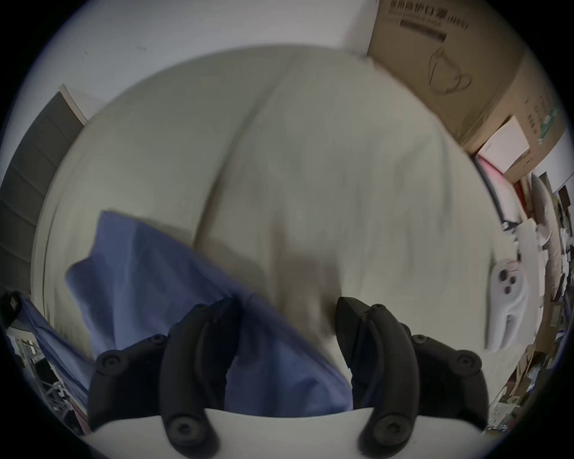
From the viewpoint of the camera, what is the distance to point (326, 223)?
106 millimetres

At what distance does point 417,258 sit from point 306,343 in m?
0.097

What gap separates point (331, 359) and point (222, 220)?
0.112m

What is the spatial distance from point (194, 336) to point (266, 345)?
0.045m

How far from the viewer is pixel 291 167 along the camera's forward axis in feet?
0.392

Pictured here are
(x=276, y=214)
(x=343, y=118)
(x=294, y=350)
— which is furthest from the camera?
(x=343, y=118)

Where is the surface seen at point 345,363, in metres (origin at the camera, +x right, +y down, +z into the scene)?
(0.037, 0.084, 0.081)

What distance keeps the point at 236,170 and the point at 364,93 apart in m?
0.214

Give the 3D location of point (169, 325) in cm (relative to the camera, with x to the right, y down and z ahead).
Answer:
(-8.2, 6.7, 8.8)

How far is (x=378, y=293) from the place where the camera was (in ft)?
0.302

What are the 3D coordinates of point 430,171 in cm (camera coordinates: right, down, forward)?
(15.0, -6.0, 12.8)

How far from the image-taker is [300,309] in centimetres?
8.8

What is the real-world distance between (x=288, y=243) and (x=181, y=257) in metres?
0.069

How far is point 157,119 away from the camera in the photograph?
14.9 cm

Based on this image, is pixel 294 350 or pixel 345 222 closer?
pixel 294 350

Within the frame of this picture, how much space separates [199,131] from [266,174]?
93 millimetres

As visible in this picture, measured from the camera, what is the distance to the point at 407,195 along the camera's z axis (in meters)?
0.117

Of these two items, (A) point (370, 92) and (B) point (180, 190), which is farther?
(A) point (370, 92)

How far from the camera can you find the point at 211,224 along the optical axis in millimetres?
103

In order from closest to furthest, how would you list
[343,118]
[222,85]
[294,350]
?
[294,350], [343,118], [222,85]

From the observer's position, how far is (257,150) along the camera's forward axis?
4.91 inches

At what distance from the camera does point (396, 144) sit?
0.137m
